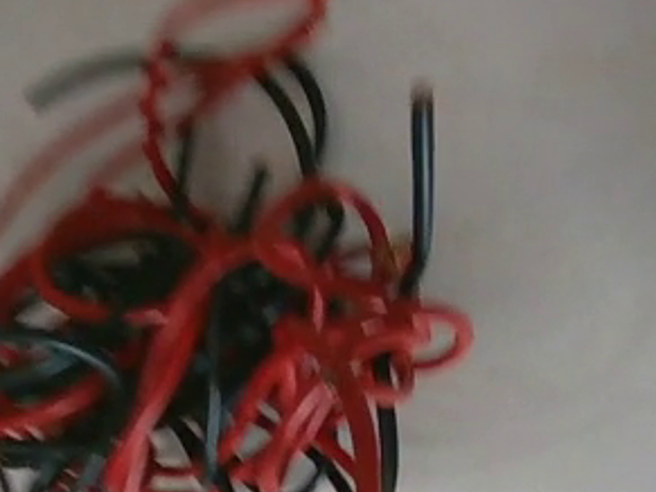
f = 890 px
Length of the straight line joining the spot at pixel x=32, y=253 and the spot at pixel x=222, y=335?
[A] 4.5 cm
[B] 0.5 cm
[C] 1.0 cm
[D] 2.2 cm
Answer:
A
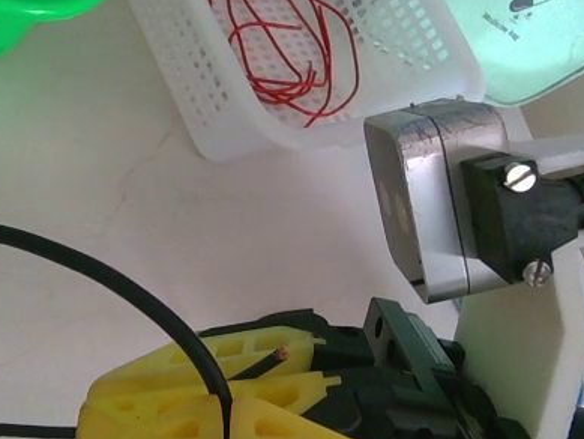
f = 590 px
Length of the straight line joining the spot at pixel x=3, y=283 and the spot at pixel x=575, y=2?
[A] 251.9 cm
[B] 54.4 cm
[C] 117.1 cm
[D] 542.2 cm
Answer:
B
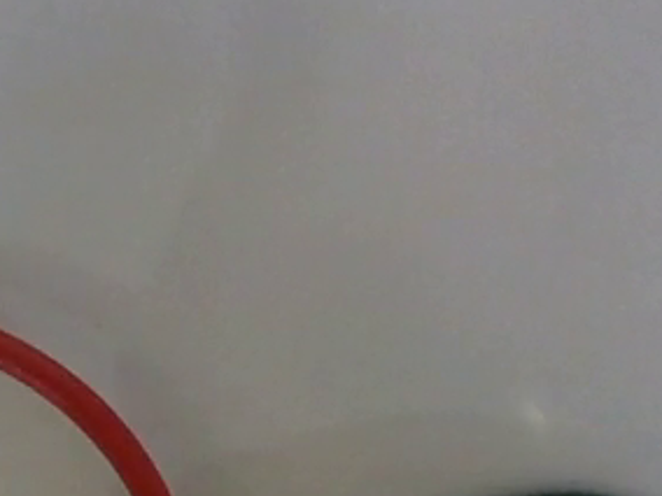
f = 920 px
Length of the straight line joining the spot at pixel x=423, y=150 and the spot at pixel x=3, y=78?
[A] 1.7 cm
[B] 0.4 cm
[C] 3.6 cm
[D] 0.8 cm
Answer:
C
